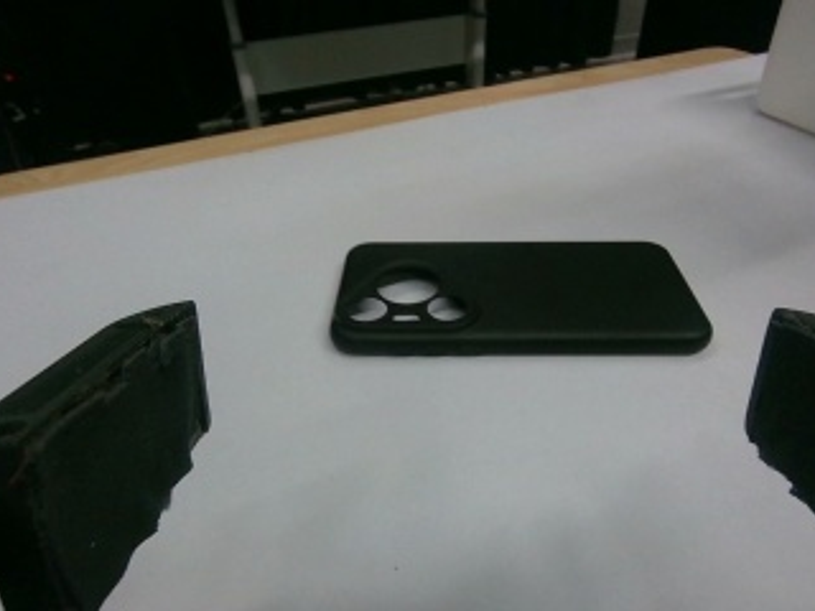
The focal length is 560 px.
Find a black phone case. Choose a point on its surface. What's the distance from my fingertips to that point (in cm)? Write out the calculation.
Where the fingertips would meet: at (472, 343), depth ≈ 11.4 cm
Black phone case: at (513, 299), depth ≈ 24.9 cm
Forward = object depth − fingertip depth = 24.9 − 11.4 = 13.5 cm
Right of the fingertips ≈ 3.0 cm
Down from the fingertips ≈ -1.1 cm
Total distance = √(forward² + right² + down²) = √(13.5² + 3.0² + (-1.1)²) = 13.9 cm
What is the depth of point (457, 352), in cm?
23.6
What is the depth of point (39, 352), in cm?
24.4
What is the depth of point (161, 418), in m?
0.077
